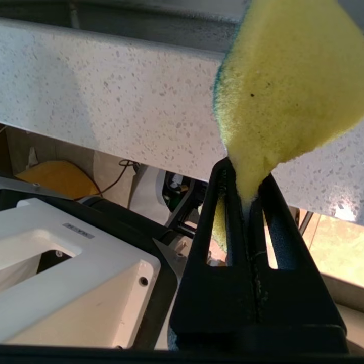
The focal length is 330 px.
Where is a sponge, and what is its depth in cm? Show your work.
Location: (294, 86)
Edge pixels: (219, 130), (354, 22)
Size in pixels = √((354 − 219)² + (130 − 22)²) = 173 px
True size ≈ 5.4 cm
Depth = focal length × true size ÷ size in pixels = 330 × 5.4 ÷ 173 = 10.3 cm
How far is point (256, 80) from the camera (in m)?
0.098
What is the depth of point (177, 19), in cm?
44.8
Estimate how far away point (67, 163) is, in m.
1.528
